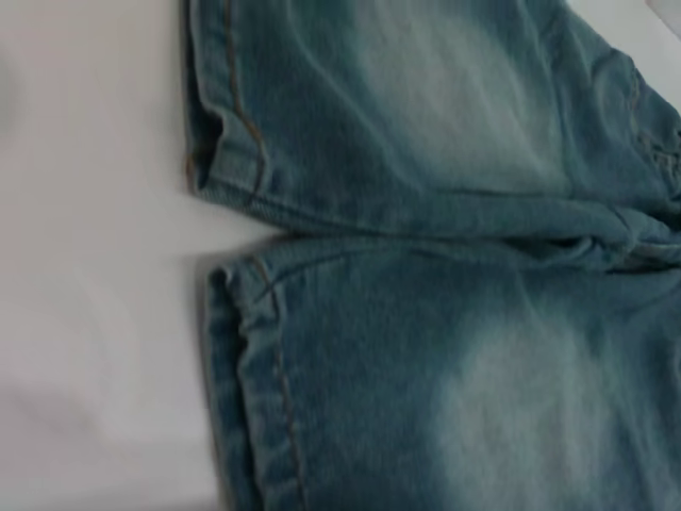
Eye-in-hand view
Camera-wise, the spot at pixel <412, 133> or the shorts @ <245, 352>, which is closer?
That's the shorts @ <245, 352>.
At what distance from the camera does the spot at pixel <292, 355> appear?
Roughly 211 millimeters.
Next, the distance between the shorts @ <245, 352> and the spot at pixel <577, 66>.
My estimate is 335 millimeters.
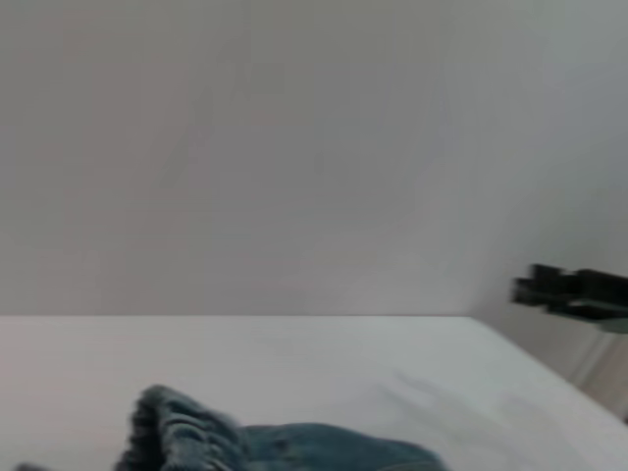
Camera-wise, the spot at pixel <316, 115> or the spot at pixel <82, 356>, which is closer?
That's the spot at pixel <82, 356>.
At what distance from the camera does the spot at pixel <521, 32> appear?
Roughly 497 millimeters.
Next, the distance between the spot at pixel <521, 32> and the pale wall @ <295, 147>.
My estimate is 235 millimeters.
